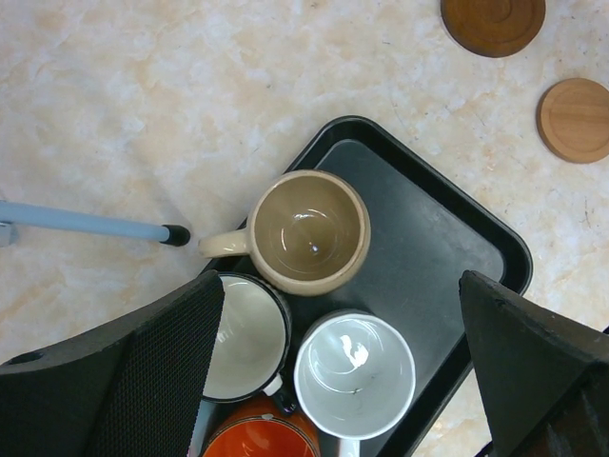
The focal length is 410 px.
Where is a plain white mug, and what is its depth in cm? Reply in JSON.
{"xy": [355, 366], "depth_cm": 37.2}
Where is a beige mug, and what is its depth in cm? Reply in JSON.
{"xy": [304, 237], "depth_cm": 37.0}
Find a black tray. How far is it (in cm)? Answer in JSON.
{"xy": [439, 237], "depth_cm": 40.0}
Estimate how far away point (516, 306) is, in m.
0.106
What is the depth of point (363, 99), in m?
0.413
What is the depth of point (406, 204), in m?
0.402
